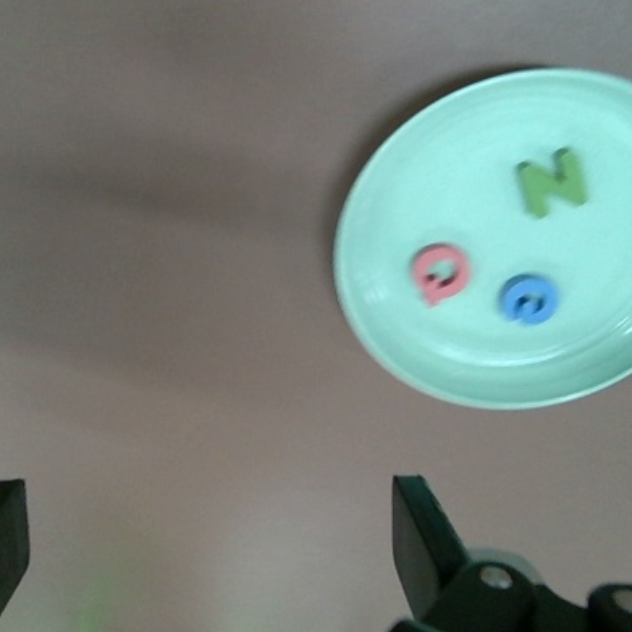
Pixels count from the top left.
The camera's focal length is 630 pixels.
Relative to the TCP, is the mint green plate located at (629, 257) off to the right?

yes

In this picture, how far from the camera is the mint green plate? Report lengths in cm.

34.6 cm from the camera.

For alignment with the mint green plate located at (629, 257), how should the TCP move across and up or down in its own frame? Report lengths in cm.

It's 22.4 cm to the right and 4.0 cm up in the gripper's frame.

